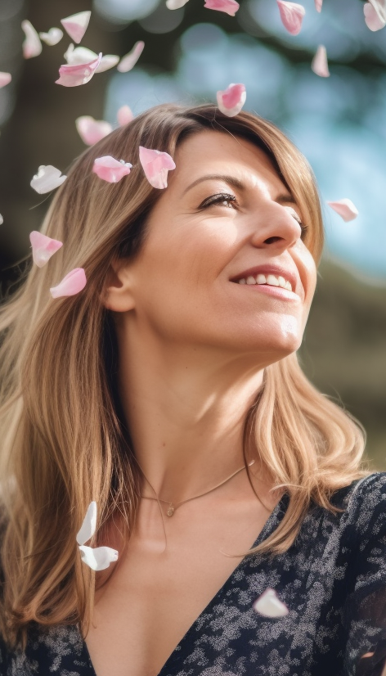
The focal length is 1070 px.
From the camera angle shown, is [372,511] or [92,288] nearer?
[372,511]

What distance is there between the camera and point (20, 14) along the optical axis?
7.98 meters

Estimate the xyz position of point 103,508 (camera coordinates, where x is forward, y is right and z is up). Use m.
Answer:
(2.37, -0.20, -0.38)

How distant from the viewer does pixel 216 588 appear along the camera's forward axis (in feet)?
6.84

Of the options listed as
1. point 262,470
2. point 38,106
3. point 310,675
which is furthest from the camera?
point 38,106

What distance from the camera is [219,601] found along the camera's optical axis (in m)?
2.02

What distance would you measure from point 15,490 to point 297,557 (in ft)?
2.69

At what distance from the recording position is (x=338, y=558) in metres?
1.95

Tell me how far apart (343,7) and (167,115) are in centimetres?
566

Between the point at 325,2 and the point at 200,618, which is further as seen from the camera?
the point at 325,2

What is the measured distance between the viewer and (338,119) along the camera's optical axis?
26.5 ft

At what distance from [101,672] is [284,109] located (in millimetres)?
6589

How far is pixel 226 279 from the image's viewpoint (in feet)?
7.08

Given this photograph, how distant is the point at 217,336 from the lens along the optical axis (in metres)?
2.12

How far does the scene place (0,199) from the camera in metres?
7.17

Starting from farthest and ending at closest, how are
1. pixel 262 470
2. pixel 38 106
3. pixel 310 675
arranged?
pixel 38 106 > pixel 262 470 > pixel 310 675

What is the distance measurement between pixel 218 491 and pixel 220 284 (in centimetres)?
46

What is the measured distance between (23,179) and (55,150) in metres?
0.28

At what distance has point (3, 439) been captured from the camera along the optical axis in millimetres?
2816

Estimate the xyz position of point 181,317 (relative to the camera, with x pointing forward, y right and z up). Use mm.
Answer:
(2189, -24, 42)

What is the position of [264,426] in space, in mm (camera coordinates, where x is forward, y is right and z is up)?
(2312, 155, -192)

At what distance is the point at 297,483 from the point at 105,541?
0.47m

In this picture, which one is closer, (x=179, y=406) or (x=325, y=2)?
(x=179, y=406)
